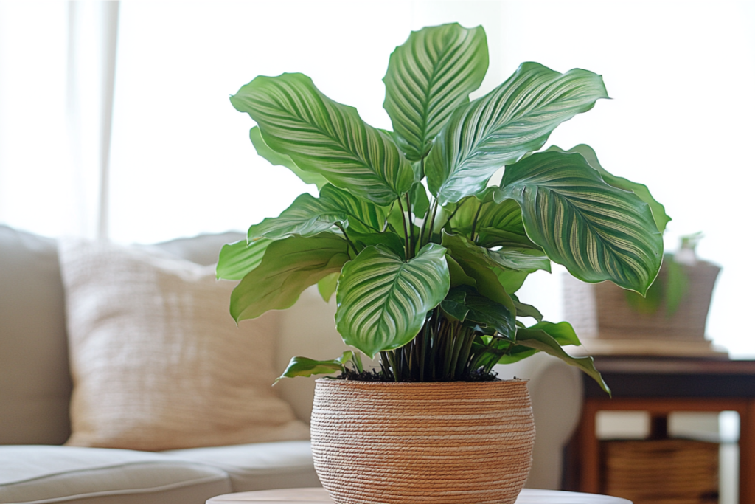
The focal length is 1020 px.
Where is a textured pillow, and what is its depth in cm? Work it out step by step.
Position in the image: (165, 353)
Endpoints: (59, 254), (306, 437)
Size in pixels = √((306 − 59)² + (437 − 254)²) = 307 px
Real size ≈ 57.1 cm
Depth = focal length × real size / size in pixels = 1020 × 57.1 / 307 = 189.7 cm
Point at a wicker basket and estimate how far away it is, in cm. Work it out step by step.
Position in the image: (640, 328)
Endpoints: (565, 317), (706, 316)
Size in pixels = √((706 − 565)² + (317 − 316)²) = 141 px
Real size ≈ 27.8 cm
Depth = focal length × real size / size in pixels = 1020 × 27.8 / 141 = 201.1 cm
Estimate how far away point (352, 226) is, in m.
1.244
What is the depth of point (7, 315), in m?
1.888
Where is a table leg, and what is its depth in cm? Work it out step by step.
Position in the image: (589, 449)
Endpoints: (588, 398), (590, 493)
Size in pixels = √((590 − 588)² + (493 − 398)²) = 95 px
Real size ≈ 17.8 cm
Depth = focal length × real size / size in pixels = 1020 × 17.8 / 95 = 191.1 cm
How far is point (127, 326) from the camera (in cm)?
187.9
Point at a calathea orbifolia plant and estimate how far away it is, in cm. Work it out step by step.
Position in the image: (450, 232)
Endpoints: (220, 253), (661, 208)
Size in pixels = √((661 − 220)² + (253 − 208)²) = 443 px
Real size ≈ 51.7 cm
Depth = focal length × real size / size in pixels = 1020 × 51.7 / 443 = 119.0 cm
